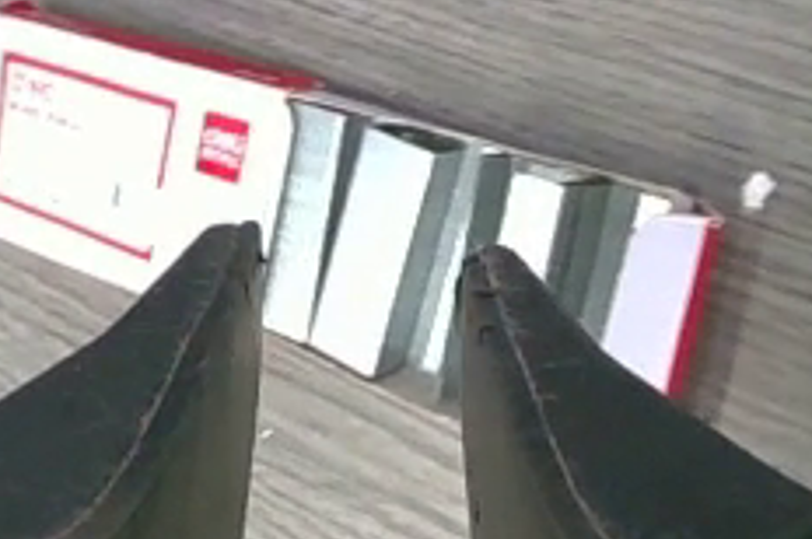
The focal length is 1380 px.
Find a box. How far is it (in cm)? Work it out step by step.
Pixel: (120, 141)
Endpoints: (293, 342), (369, 102)
Apparent size = √((369 - 293)² + (342 - 102)²) = 252 px
Actual size ≈ 3.8 cm
Distance = focal length · actual size / apparent size = 1380 · 3.8 / 252 = 20.8 cm
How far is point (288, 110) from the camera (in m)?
0.204
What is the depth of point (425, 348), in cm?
19.6
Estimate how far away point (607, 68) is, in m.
0.186
